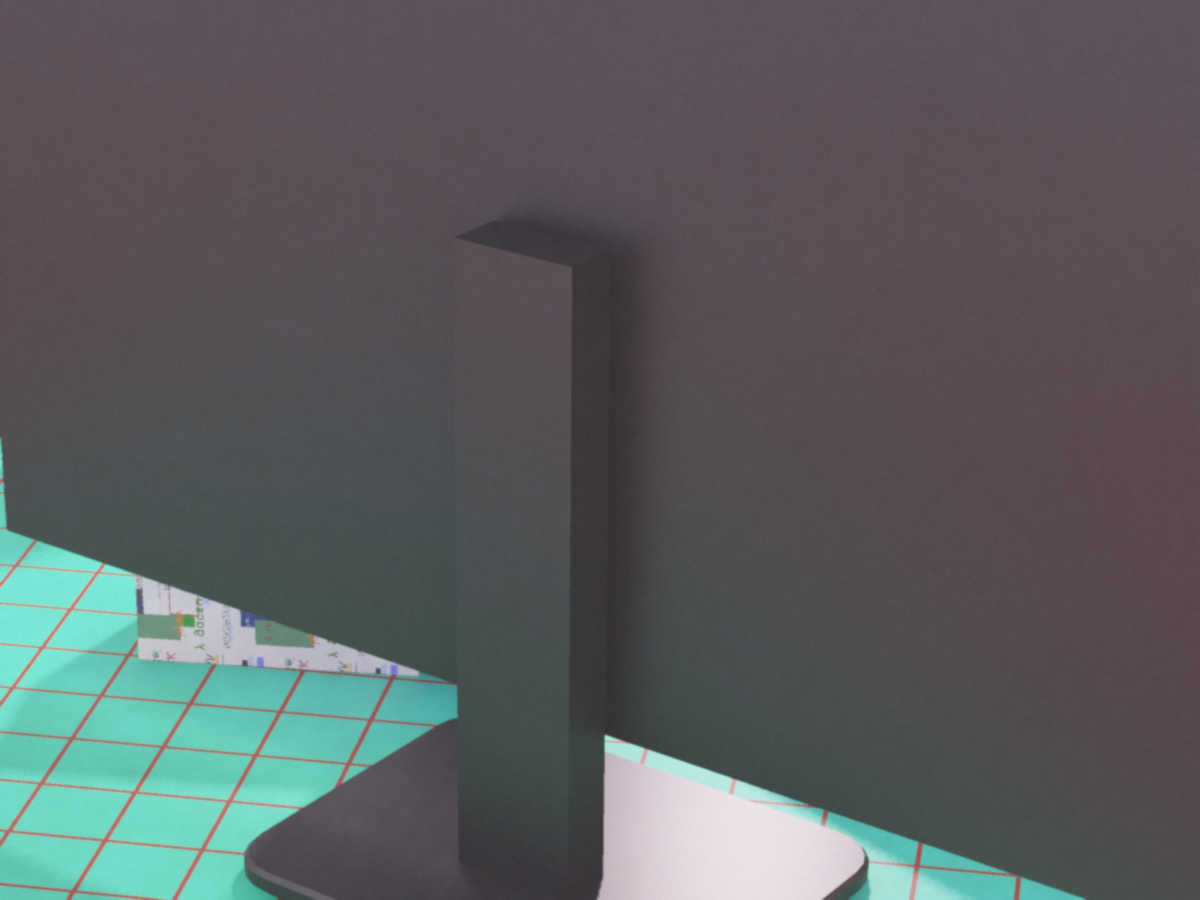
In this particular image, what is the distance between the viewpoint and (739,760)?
49.81 inches

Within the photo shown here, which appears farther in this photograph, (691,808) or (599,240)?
(691,808)

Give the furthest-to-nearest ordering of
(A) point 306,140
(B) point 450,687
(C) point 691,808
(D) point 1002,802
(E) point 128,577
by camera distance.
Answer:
(E) point 128,577 > (B) point 450,687 > (C) point 691,808 > (A) point 306,140 > (D) point 1002,802

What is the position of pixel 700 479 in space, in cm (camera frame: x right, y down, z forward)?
(3.8, 1.1, 123.2)

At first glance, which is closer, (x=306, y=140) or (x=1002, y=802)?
(x=1002, y=802)

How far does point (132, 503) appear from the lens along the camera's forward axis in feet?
4.666

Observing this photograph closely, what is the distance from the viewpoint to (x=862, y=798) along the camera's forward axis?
1.235m

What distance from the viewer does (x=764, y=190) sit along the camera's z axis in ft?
3.847

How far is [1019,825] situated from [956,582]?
0.095m

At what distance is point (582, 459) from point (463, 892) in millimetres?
196

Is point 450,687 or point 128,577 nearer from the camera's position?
point 450,687

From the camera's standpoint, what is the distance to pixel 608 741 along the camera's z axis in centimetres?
145.4

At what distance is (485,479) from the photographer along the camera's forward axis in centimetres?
126.0

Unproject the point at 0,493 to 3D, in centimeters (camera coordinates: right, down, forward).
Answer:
(-31.2, 2.3, 169.9)

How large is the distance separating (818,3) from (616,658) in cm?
29.0

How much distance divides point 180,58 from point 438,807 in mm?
330

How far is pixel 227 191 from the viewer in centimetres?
132.9

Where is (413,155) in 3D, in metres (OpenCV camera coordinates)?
(-0.072, -0.114, 1.265)

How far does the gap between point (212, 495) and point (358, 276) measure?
0.143 meters

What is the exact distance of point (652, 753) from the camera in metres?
1.445

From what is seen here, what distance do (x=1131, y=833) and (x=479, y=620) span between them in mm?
274

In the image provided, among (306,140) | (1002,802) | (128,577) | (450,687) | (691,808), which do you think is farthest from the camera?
(128,577)

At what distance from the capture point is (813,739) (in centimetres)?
124.0
